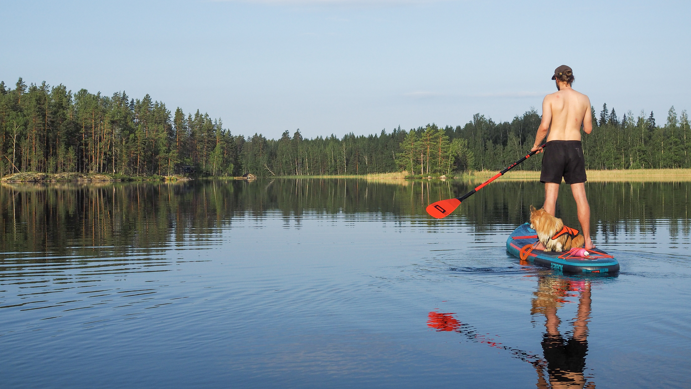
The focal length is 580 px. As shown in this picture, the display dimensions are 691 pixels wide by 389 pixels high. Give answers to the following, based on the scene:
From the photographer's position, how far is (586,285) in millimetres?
8078

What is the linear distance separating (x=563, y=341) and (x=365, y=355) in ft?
6.09

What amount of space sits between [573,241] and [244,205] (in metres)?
22.9

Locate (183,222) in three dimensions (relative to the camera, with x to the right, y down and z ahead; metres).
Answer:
(-5.70, 0.99, 20.49)

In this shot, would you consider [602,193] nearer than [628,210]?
No

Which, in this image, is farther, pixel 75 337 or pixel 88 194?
pixel 88 194

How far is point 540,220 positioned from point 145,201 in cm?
2852

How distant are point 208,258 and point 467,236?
6822 mm

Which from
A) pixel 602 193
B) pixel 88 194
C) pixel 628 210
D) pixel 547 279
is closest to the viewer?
pixel 547 279

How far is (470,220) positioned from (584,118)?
10.3 m

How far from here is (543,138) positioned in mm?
9280

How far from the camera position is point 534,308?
22.1 feet

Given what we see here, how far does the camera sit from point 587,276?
8758 mm

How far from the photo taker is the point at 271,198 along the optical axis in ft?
128

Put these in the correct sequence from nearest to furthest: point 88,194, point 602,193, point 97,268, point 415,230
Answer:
1. point 97,268
2. point 415,230
3. point 602,193
4. point 88,194

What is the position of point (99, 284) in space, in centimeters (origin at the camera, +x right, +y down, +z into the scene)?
(-373, 136, 884)

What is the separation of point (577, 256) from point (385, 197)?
28.0m

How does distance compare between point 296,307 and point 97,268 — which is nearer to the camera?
point 296,307

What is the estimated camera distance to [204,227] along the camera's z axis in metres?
18.7

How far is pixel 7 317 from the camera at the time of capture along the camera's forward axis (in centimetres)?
667

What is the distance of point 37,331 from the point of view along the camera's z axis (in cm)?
600

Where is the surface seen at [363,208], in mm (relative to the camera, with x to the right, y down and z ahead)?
(819, 652, 27052)

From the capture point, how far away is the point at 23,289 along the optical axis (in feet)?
27.5
